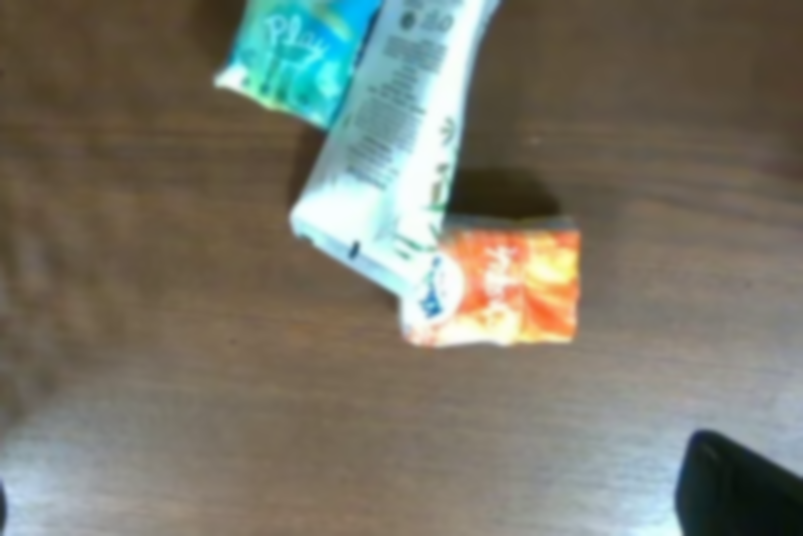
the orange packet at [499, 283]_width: 6 centimetres
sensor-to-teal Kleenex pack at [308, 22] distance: 27 centimetres
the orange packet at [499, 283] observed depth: 29 centimetres
